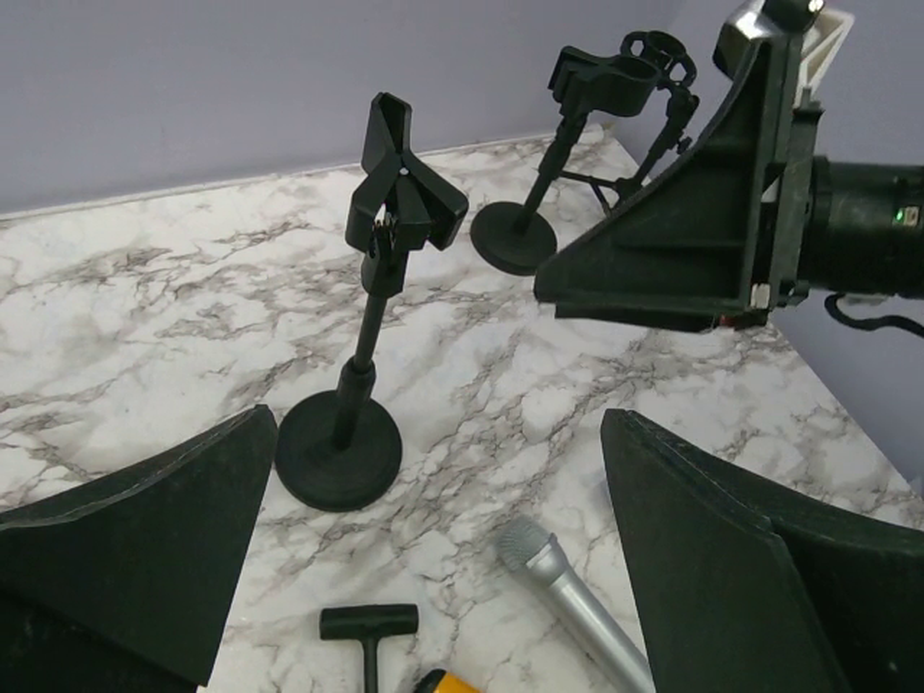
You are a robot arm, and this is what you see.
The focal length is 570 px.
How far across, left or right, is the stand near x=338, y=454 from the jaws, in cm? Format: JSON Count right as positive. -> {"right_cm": -10.2}
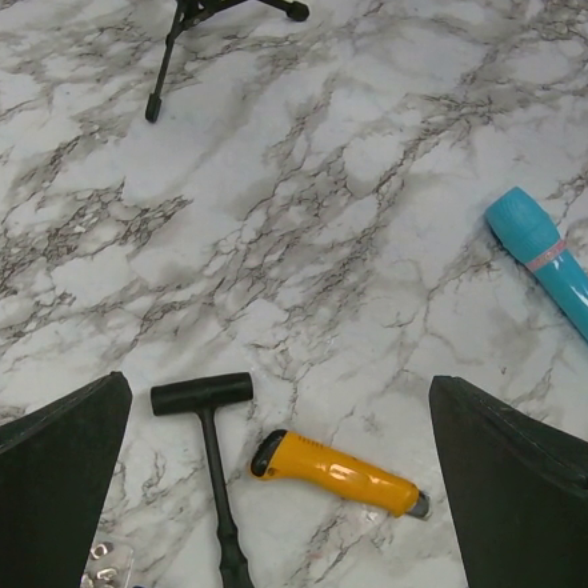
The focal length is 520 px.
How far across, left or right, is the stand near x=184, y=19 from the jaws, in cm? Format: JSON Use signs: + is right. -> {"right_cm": -10.1}
